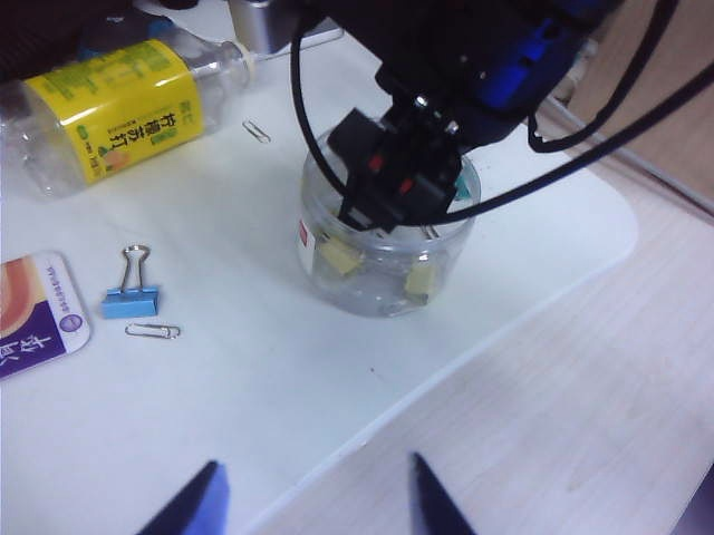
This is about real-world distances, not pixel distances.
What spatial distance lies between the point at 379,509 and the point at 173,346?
0.15 m

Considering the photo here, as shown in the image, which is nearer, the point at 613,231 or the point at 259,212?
the point at 259,212

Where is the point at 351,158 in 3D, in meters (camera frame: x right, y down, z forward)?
(-0.006, -0.046, 0.211)

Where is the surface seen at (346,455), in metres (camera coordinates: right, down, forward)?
(-0.010, 0.092, 0.250)

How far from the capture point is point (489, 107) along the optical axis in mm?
198

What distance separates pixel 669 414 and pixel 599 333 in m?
0.07

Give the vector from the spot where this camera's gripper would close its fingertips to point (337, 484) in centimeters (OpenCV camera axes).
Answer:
(-0.8, 8.7, 20.0)

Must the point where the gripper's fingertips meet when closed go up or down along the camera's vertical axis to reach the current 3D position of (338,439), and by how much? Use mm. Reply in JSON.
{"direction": "down", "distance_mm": 47}

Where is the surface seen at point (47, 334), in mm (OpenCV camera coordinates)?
(-161, 33, 257)

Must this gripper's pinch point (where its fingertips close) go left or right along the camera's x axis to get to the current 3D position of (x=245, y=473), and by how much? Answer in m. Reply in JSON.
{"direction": "left", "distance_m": 0.047}

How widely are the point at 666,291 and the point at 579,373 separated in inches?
4.99

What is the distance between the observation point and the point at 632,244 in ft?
1.20

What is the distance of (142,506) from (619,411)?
0.985ft

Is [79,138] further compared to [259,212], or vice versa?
[259,212]

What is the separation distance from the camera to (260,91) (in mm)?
406

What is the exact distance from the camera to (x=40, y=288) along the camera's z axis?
27.2 centimetres

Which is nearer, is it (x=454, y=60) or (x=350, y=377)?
(x=454, y=60)

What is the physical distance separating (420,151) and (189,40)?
232 mm

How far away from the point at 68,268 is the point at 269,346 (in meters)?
0.12

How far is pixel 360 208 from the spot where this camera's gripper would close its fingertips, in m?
0.15

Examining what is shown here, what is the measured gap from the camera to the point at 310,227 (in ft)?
0.88

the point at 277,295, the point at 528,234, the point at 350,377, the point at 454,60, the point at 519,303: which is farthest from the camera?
the point at 528,234

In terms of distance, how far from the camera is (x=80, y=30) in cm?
36.1

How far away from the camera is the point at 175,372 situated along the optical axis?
10.21 inches

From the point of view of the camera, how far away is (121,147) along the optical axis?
31.1 cm

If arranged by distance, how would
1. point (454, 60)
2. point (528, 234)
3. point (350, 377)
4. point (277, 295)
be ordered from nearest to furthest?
point (454, 60), point (350, 377), point (277, 295), point (528, 234)

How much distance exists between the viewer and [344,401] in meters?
0.26
